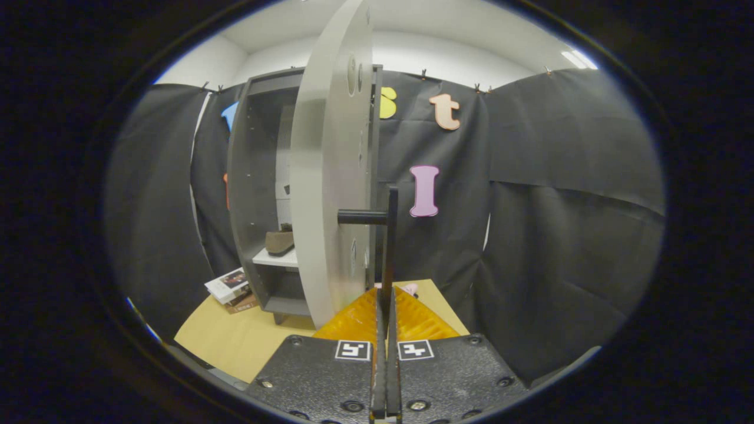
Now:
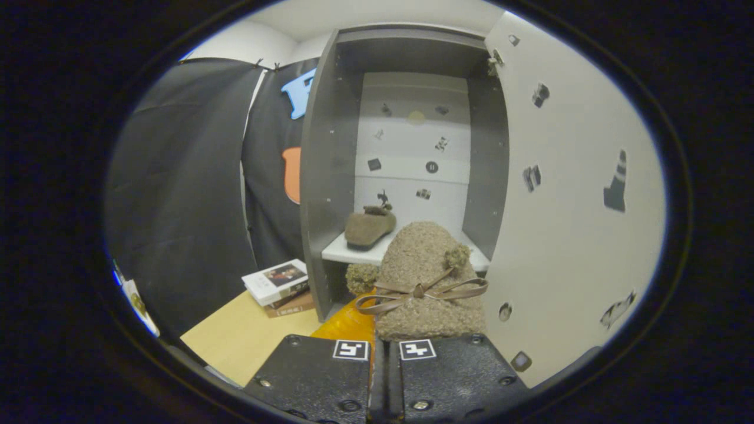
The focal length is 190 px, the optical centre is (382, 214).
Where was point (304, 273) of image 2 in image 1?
[246, 276]
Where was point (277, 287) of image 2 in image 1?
[231, 289]
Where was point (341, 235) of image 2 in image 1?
[265, 247]
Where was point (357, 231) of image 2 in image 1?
[271, 243]
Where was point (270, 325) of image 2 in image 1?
[232, 320]
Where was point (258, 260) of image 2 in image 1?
[214, 269]
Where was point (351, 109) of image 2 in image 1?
[267, 145]
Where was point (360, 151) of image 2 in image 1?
[278, 179]
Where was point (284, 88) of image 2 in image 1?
[223, 113]
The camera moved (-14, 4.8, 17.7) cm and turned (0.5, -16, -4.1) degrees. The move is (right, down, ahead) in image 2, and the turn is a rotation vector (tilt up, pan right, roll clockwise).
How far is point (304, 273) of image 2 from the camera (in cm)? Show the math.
In image 1: (246, 276)
Lens distortion: too large to triangulate
Estimated depth: about 60.3 cm
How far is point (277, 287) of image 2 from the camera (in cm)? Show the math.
In image 1: (231, 289)
Lens distortion: too large to triangulate
Estimated depth: about 48.9 cm
